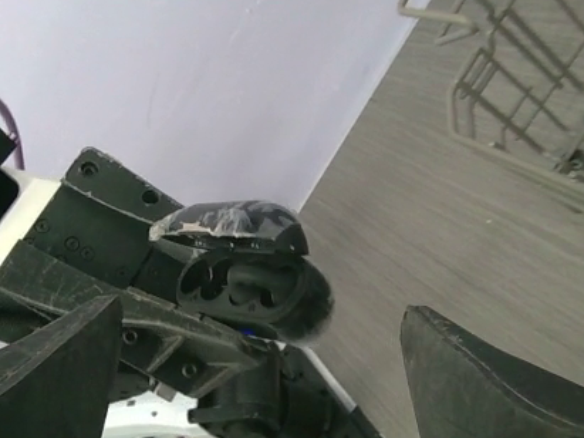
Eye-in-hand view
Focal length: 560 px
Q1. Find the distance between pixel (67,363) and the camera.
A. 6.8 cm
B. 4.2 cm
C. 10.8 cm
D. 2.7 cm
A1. C.

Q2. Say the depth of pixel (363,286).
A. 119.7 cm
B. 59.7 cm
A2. B.

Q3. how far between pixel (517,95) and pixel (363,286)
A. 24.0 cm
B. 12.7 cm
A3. A.

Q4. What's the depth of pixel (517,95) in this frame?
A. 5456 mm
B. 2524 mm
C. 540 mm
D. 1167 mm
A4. C.

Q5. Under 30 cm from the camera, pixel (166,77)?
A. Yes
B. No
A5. B.

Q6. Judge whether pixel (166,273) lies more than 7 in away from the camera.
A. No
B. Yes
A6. B.

